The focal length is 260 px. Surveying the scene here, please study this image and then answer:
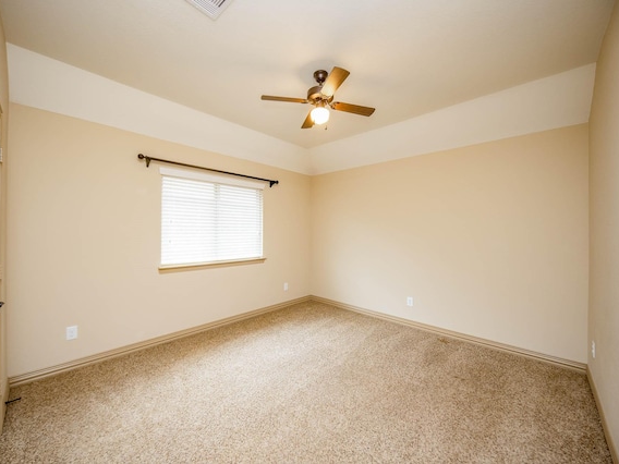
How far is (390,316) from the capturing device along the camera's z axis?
12.5ft

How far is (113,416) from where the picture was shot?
1.76m

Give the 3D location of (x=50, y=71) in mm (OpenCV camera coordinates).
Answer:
(-2156, -1336, 2060)

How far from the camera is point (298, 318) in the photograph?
152 inches

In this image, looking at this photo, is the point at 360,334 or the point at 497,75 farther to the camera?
the point at 360,334

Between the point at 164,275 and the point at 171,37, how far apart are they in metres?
2.30

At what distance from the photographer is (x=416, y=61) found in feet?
7.11

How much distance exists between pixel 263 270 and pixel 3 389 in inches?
108

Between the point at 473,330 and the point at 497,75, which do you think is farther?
the point at 473,330

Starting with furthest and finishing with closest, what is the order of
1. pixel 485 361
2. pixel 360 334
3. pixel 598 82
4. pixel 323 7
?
pixel 360 334 → pixel 485 361 → pixel 598 82 → pixel 323 7

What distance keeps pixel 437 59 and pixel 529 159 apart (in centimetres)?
158

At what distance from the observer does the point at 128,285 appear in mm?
2642

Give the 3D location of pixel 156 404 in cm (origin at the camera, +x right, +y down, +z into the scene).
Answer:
(-116, 130, 190)

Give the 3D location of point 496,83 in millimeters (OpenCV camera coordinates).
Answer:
(1742, -1394, 2494)

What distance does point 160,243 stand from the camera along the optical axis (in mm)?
2883

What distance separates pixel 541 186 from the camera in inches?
109

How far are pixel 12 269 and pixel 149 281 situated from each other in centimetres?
105

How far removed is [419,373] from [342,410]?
37.1 inches

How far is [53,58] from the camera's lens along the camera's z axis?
204cm

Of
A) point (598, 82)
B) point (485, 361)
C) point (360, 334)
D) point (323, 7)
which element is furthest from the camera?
point (360, 334)

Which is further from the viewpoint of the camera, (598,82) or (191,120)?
(191,120)

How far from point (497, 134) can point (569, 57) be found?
90 centimetres

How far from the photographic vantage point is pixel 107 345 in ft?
8.16
